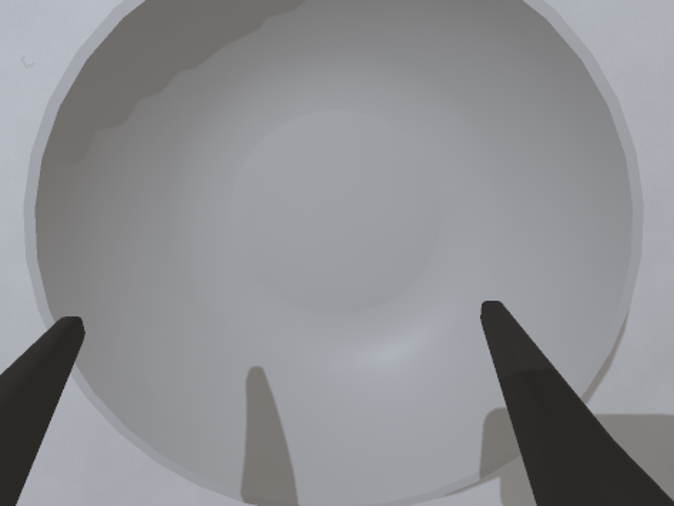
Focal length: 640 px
Where along the depth axis is the bowl located at (329, 213), counting from the camera? Roughly is fine.
Answer: The bowl located at (329, 213) sits about 218 millimeters away.
Taking depth into account, what's the distance between the spot at (626, 302) and the bowl located at (329, 213)? Roughly is fine.
Answer: Roughly 96 millimeters in a straight line.
Depth reading at the spot at (466, 71)? Roughly is fine.
Answer: Close to 190 millimeters.
Checking: how far is the spot at (559, 126) from my camera right now? Roughly is fine.
Answer: Somewhere near 182 millimeters.
Say which is more distant from the camera: the spot at (322, 429) or the spot at (596, 307).
Answer: The spot at (322, 429) is further away.
the depth at the spot at (626, 302)? Roughly is fine.
Answer: About 181 millimeters.
Give the 3D distance separating the spot at (466, 71) and the spot at (322, 429). Roughly is fine.
Answer: That's roughly 125 millimeters.
what depth is the spot at (203, 291) at
Roughly is fine.
Answer: That's 220 millimeters.
